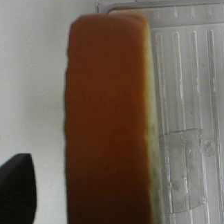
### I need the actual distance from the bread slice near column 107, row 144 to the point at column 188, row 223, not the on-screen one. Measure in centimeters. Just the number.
16.6

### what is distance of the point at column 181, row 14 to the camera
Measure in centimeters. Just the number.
20.5

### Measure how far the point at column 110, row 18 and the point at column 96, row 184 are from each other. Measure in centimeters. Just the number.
4.1

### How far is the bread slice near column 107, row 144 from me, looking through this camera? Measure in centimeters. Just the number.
7.8

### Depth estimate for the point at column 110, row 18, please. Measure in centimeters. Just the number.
8.6

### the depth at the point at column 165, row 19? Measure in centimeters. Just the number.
20.5

